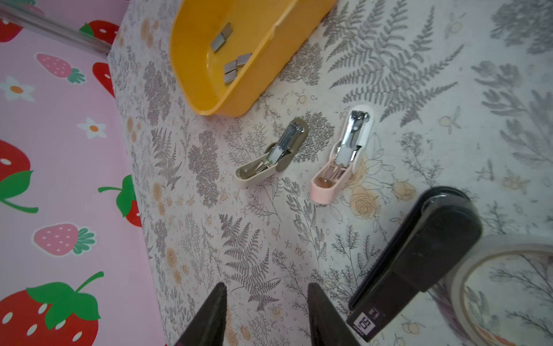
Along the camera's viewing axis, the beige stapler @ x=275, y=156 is 245 millimeters out.
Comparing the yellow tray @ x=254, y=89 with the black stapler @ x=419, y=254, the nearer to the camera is the black stapler.
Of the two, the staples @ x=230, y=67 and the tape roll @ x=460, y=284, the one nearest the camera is the tape roll.
